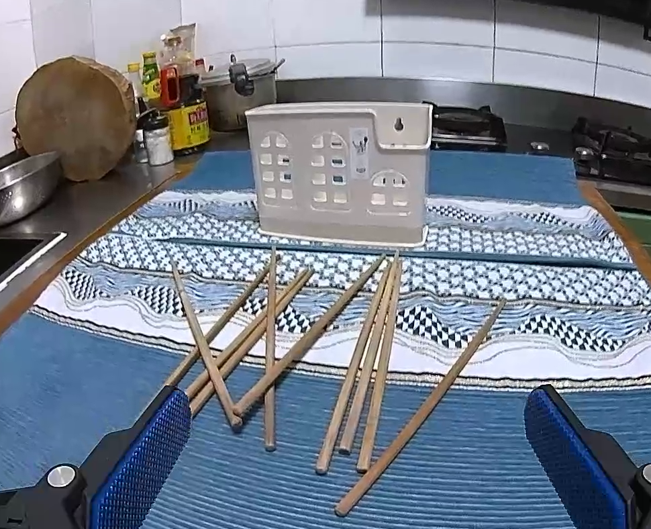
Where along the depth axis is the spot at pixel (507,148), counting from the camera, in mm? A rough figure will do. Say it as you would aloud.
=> Eight hundred forty-nine millimetres
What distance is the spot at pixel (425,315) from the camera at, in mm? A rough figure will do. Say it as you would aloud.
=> Three hundred thirty-seven millimetres
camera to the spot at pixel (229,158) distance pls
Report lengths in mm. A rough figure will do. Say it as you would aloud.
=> Seven hundred sixty millimetres
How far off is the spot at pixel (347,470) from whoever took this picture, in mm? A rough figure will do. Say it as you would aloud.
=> Two hundred twenty-five millimetres
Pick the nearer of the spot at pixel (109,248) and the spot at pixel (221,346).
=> The spot at pixel (221,346)
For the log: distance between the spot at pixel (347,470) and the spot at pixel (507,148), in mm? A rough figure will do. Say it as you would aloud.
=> Eight hundred thirty-six millimetres
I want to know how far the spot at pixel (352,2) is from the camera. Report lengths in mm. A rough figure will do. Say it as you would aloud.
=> One thousand thirty-four millimetres
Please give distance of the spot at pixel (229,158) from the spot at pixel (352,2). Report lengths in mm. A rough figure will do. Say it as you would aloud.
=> Six hundred seventy-six millimetres
